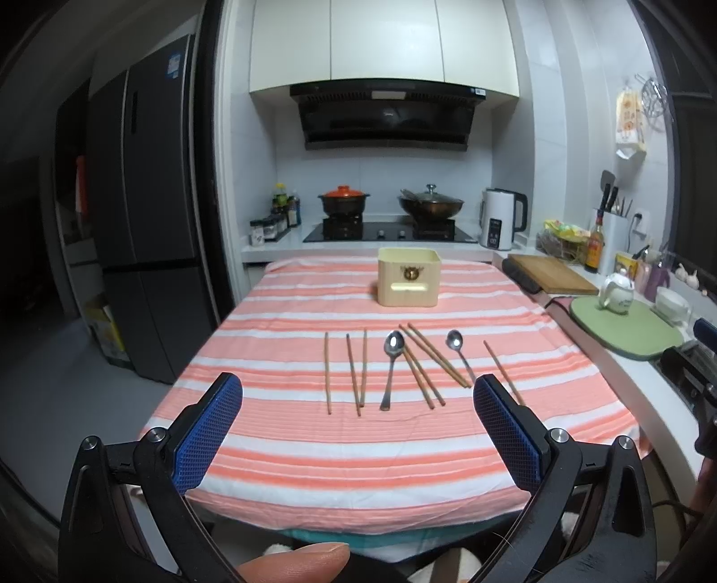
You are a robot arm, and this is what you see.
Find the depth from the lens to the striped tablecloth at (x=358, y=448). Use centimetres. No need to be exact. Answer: I'd estimate 34 cm.
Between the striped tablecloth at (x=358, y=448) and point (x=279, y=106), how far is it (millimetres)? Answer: 1667 mm
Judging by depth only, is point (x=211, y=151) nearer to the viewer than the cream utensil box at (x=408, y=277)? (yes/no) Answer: No
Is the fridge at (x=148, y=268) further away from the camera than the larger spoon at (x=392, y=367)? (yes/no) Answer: Yes
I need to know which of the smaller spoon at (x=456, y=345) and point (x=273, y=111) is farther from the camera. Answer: Point (x=273, y=111) is the farther one.
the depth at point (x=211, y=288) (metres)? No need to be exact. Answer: 1.07 m.
